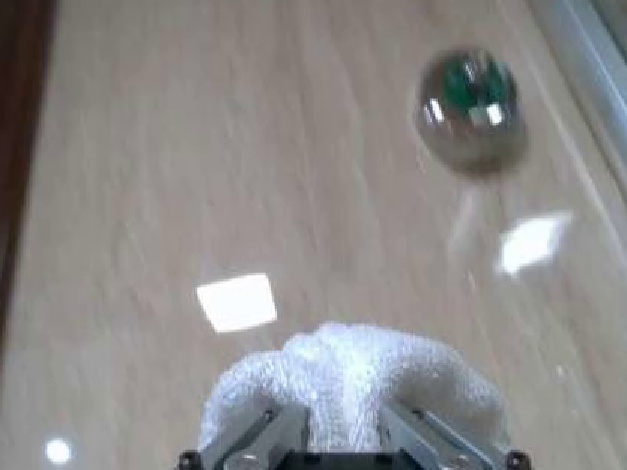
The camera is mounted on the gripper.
white towel in frame: True
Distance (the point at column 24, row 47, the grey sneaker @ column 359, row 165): No grey sneaker visible
